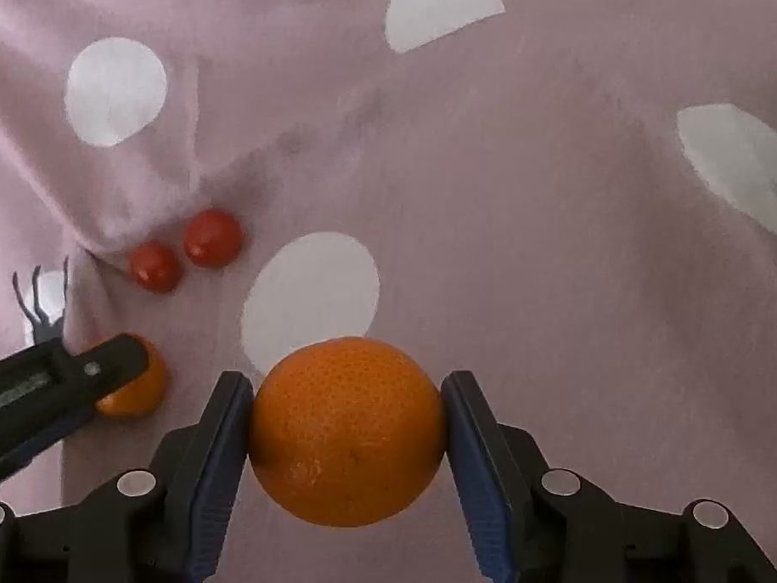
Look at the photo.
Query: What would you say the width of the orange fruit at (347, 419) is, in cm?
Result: 4.0 cm
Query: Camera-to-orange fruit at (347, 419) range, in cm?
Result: 9.3 cm
